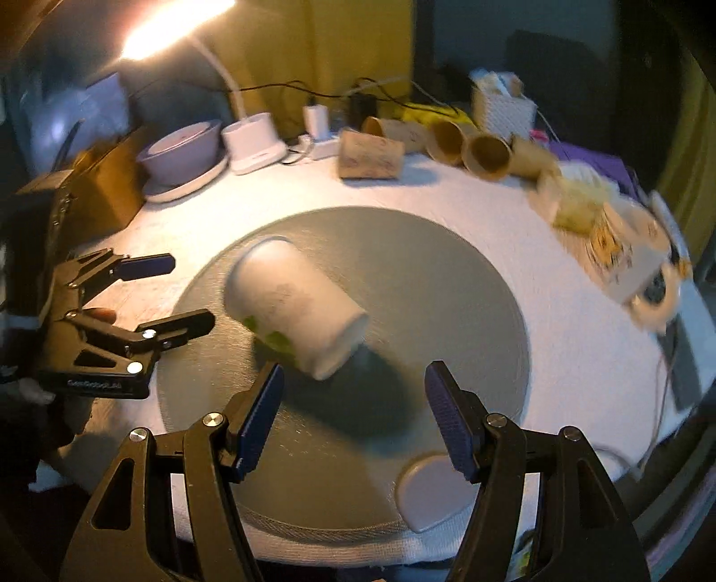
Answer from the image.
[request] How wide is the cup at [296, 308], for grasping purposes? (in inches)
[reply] ~2.2 inches.
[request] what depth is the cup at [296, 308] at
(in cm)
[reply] ~15.1 centimeters.
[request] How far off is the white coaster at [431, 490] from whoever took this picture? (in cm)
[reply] ~12.5 centimeters.
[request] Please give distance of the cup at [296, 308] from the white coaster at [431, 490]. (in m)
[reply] ~0.133 meters.
